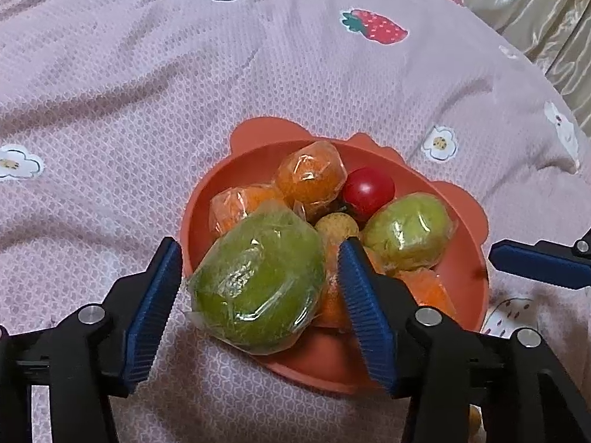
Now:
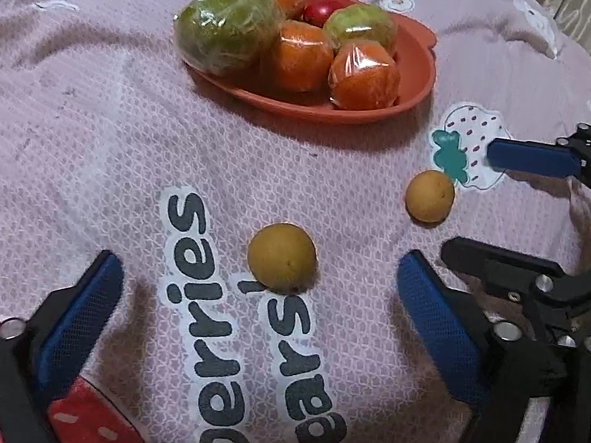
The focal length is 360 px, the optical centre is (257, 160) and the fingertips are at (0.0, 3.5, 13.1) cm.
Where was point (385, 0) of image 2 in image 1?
[427, 144]
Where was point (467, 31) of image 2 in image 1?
[510, 179]
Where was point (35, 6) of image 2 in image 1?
out of view
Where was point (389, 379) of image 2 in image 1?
out of view
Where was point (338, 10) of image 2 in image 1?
[389, 205]
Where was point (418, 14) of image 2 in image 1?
[462, 165]
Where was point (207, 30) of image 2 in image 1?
[244, 333]
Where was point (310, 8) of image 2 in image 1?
[350, 186]
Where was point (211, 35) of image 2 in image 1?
[250, 340]
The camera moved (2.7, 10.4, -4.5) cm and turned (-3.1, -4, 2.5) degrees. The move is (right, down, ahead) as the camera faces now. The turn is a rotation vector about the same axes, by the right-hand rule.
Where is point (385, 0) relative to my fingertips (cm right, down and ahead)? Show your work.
Same point in image 1: (427, 144)
Lens distortion: too large to triangulate
Estimated depth ≈ 26.7 cm
Right of the camera ≈ 10.7 cm
Down from the camera ≈ -13.3 cm
Offset = (right, down, depth) − fingertips = (10.7, -13.3, 26.7) − (0.0, 3.5, 13.1) = (10.7, -16.8, 13.6) cm
If I closed now, would that point be between the fingertips? no
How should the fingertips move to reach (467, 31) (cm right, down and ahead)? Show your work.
Same point in image 1: (510, 179)
Lens distortion: too large to triangulate
Estimated depth ≈ 25.6 cm
Right of the camera ≈ 18.0 cm
Down from the camera ≈ -11.0 cm
Offset = (right, down, depth) − fingertips = (18.0, -11.0, 25.6) − (0.0, 3.5, 13.1) = (18.0, -14.5, 12.5) cm
If I closed now, would that point be between the fingertips? no
